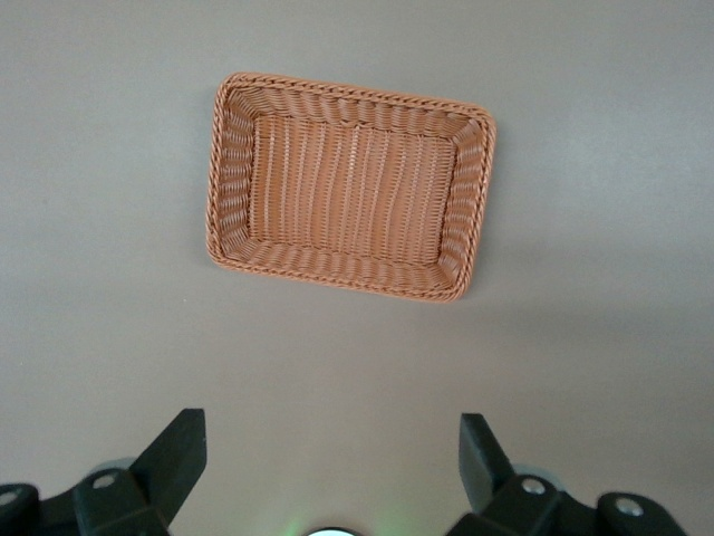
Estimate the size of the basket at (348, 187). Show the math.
True span ≈ 34.4 cm
Edges: (210, 167), (484, 207)
Apparent span = √((484 - 210)² + (207 - 167)²) = 277 px
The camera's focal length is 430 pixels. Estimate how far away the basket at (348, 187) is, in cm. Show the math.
Distance = focal length · true span / apparent span = 430 · 34.4 / 277 = 53.4 cm
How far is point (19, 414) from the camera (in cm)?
69.2
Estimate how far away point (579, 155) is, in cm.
57.1
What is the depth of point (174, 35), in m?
0.570
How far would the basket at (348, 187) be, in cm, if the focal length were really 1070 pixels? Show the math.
Distance = focal length · true span / apparent span = 1070 · 34.4 / 277 = 132.9 cm
